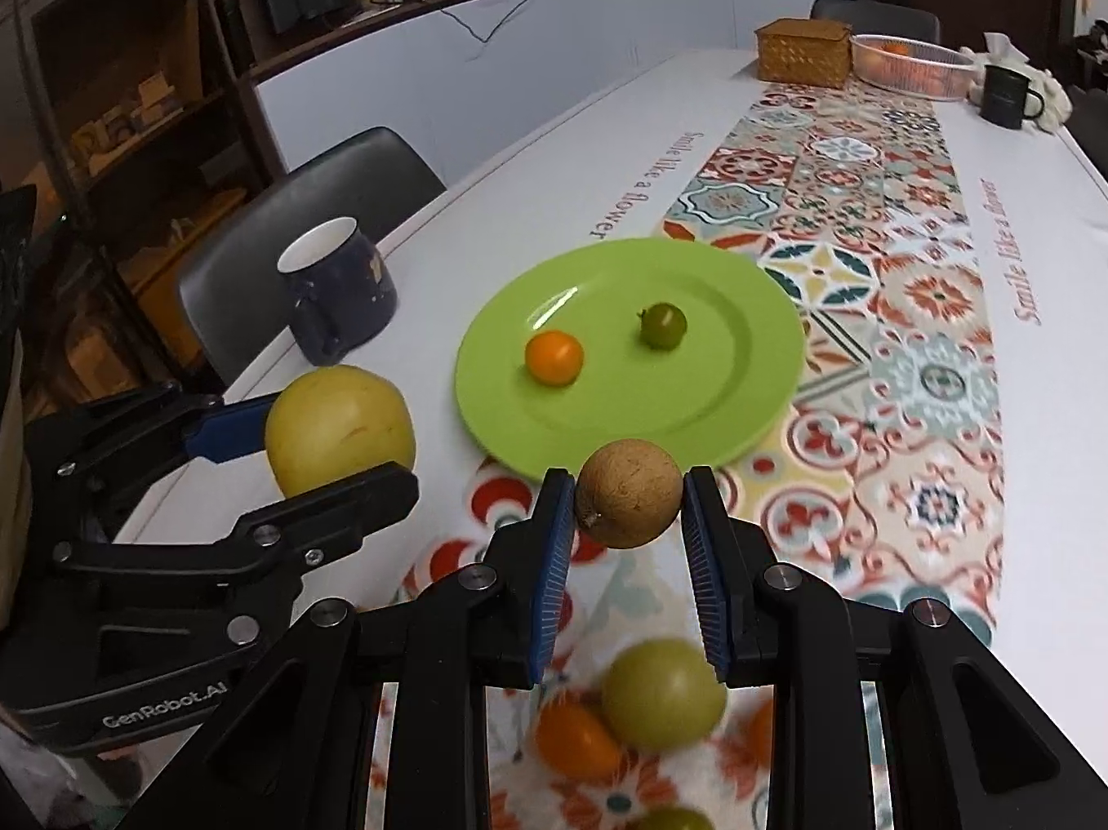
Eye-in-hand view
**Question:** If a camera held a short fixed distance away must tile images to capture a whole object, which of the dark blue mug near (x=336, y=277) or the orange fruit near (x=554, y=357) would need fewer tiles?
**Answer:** the orange fruit

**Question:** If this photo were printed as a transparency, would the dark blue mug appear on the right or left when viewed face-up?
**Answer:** left

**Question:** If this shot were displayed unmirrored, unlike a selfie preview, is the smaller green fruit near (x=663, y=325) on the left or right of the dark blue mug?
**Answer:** right

